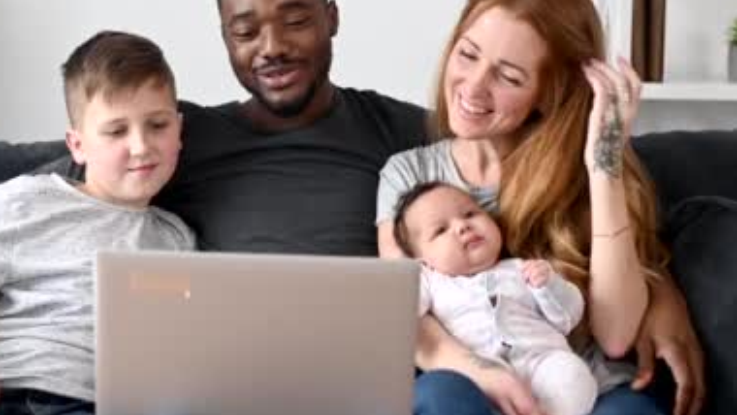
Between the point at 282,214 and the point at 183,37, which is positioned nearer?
the point at 282,214

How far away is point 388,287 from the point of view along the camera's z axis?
1.85 m

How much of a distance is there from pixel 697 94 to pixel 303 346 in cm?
186

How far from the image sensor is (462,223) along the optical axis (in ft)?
7.28

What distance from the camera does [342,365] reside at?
6.17ft

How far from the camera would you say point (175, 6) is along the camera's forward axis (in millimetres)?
3707

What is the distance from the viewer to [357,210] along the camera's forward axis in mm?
2439

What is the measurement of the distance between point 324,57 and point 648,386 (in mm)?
738

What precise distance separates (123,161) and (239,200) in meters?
0.23

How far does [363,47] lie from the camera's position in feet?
12.2

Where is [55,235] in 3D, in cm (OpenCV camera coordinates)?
(-43, 4, 226)

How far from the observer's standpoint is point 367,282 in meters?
1.84

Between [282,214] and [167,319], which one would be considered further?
[282,214]

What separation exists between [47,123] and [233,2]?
132 cm

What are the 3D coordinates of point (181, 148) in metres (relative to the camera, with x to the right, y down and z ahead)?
(-0.28, -0.09, 2.47)

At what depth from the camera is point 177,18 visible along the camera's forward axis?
371cm

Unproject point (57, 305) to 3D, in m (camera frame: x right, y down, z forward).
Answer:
(-0.42, 0.13, 2.21)

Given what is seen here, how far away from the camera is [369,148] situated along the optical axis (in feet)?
8.22

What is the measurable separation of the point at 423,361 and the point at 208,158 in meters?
0.51

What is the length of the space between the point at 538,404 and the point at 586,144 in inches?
15.7

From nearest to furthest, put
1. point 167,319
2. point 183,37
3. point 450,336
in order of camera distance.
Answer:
point 167,319 → point 450,336 → point 183,37

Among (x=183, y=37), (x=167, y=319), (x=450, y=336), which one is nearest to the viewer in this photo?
(x=167, y=319)

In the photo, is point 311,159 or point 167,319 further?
point 311,159
